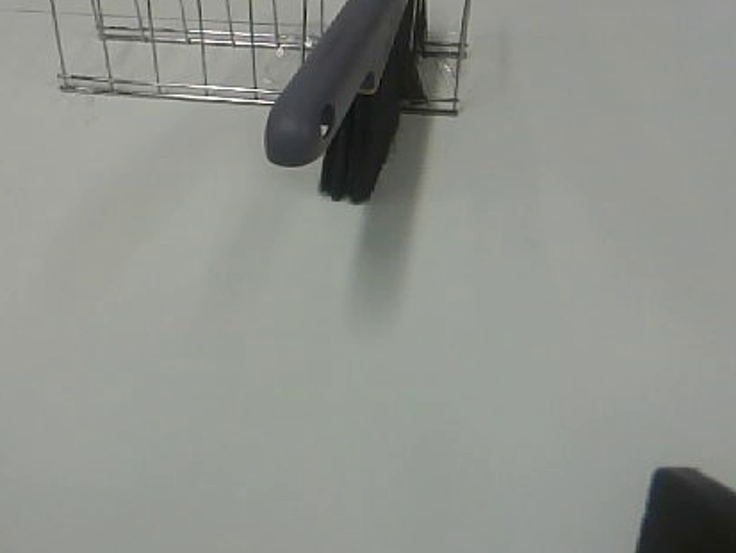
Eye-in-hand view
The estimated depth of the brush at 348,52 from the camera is 47.4 centimeters.
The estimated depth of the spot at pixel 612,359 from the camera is 49.5 centimeters.
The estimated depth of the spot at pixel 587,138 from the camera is 64.3 centimeters.
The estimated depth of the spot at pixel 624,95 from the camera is 68.3 centimeters.
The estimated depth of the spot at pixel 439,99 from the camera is 67.6 centimeters.
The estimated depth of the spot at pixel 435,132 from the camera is 64.4 centimeters.
